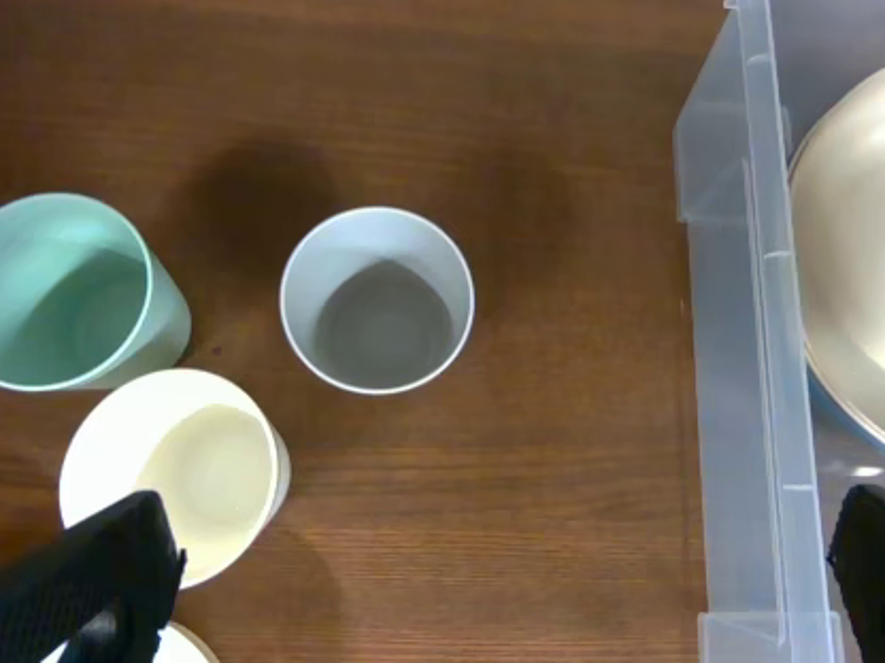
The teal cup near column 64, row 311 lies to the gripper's left.
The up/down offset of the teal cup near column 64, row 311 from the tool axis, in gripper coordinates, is 86 millimetres down.
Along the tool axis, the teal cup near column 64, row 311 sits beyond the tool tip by 219 millimetres.
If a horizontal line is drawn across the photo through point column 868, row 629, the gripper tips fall above it.
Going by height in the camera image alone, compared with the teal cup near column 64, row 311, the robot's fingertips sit lower.
